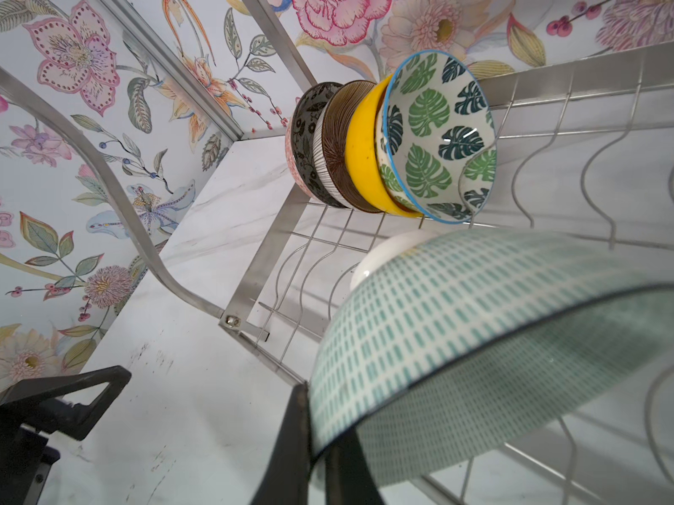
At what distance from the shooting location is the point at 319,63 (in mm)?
433

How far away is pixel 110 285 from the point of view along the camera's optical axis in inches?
23.26

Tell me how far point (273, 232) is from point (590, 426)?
0.918ft

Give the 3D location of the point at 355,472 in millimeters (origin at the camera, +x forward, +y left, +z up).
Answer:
(62, -4, -44)

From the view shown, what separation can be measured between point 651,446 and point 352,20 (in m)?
0.440

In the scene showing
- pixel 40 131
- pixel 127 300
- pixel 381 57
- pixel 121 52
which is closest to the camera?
pixel 381 57

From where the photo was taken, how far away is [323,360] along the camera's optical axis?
0.080 meters

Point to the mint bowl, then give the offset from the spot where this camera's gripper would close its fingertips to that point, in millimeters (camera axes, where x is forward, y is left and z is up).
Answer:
(489, 332), offset (-43, -35, 34)

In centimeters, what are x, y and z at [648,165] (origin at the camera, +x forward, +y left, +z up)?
(21.7, -22.0, 5.8)

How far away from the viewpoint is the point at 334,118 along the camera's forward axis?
23.0cm

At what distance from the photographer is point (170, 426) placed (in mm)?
339

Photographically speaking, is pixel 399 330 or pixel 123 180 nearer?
pixel 399 330

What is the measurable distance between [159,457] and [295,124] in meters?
0.383

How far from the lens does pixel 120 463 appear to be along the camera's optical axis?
13.83 inches

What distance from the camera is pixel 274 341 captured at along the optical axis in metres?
0.321

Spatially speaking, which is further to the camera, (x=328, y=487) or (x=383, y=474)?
(x=383, y=474)

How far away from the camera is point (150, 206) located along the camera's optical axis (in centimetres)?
61.9

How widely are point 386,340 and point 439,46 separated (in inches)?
15.06
